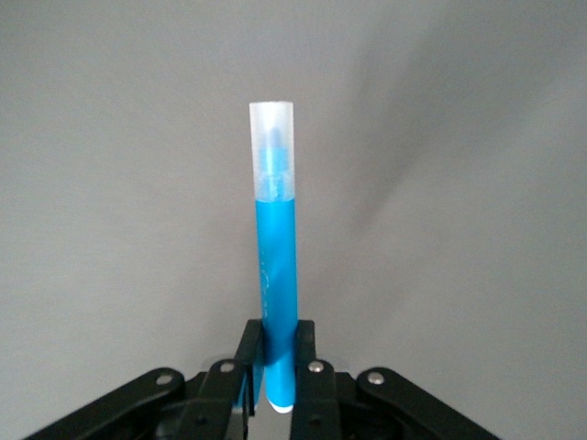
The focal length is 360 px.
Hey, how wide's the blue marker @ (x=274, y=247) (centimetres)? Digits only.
1.5
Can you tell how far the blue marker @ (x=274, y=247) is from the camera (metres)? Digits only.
0.135
